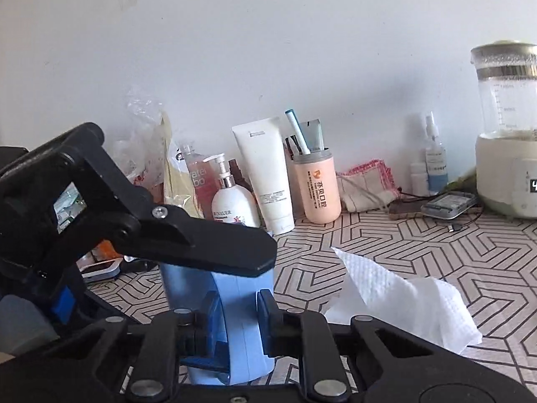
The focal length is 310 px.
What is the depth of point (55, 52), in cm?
68.3
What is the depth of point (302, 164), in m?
0.459
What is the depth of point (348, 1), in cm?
42.5
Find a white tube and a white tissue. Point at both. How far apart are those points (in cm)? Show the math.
White tube: at (260, 140), depth ≈ 46.3 cm
White tissue: at (427, 307), depth ≈ 18.3 cm
Difference across the image ≈ 21.4 cm
Depth difference = 46.3 - 18.3 = 28.0 cm
Total distance = √(difference across the image² + depth difference²) = √(21.4² + 28.0²) = 35.2 cm
